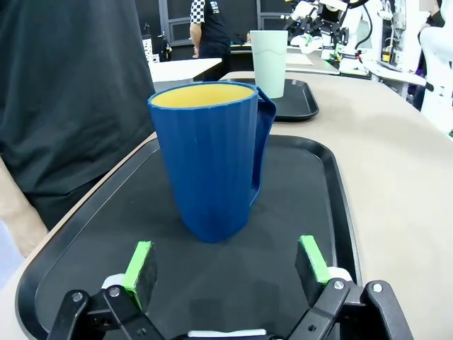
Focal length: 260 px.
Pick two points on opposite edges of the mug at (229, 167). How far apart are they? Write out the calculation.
True span ~ 12.8 cm
Endpoints: (205, 82), (245, 224)
Apparent span = sqrt((245 - 205)**2 + (224 - 82)**2) = 148 px
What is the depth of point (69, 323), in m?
0.068
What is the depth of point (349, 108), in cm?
51.3
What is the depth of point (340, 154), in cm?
33.5
